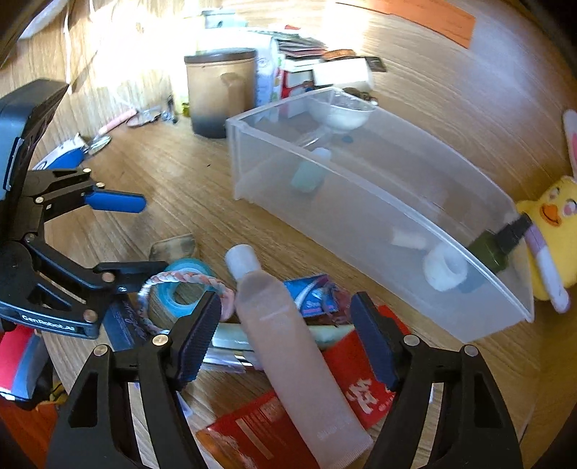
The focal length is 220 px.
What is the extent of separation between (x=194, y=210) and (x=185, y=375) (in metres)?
0.15

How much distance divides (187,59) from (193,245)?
0.21m

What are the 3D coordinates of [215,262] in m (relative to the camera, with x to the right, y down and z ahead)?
(-0.051, 0.017, 0.158)

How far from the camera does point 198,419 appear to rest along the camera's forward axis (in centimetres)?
9.3

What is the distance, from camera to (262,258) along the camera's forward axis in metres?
0.17

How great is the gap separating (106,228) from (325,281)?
0.20m

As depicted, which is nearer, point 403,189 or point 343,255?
point 343,255

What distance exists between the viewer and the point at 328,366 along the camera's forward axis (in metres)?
0.10

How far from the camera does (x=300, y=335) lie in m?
0.11

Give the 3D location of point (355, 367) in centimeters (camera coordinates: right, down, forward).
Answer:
(3.9, 7.0, 10.4)

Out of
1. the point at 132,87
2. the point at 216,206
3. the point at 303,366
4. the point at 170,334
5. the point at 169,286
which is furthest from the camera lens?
the point at 132,87

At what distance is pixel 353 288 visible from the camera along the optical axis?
0.16 metres

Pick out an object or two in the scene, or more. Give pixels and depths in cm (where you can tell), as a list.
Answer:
- mint tube [307,177]: 13.2 cm
- blue tape ring [184,285]
- pink tube [289,318]: 11.6 cm
- clear plastic bin [379,217]
- dark spray bottle [500,242]
- white roll [445,271]: 10.8 cm

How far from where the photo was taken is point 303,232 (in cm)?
17.8

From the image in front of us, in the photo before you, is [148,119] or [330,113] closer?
[330,113]

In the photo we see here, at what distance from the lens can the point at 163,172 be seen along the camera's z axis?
0.699 feet

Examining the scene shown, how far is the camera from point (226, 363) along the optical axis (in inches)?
4.38

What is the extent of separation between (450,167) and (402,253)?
0.15m
